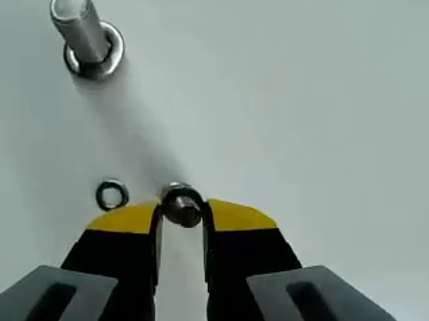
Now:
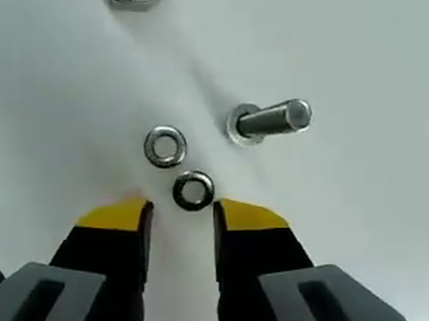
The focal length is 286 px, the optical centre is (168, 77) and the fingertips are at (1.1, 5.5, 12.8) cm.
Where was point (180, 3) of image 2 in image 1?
[137, 73]
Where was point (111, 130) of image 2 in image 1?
[75, 174]
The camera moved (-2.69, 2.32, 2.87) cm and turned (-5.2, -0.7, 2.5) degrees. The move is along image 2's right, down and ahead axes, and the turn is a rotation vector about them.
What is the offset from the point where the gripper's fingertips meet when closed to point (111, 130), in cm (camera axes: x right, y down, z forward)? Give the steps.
Match in image 1: (75, 174)
Lens distortion: too large to triangulate
Depth by eye: about 13.3 cm
Right of the camera = (x - centre x) * depth / focal length = (111 - 168) * 13.3 / 286 = -2.7 cm
Down from the camera = (y - centre y) * depth / focal length = (130 - 77) * 13.3 / 286 = 2.5 cm
From the fingertips = (right, down, depth) - fingertips = (-2.7, 2.5, 13.3) - (1.1, 5.5, 12.8) = (-3.8, -3.0, 0.5) cm
Between the fingers? no
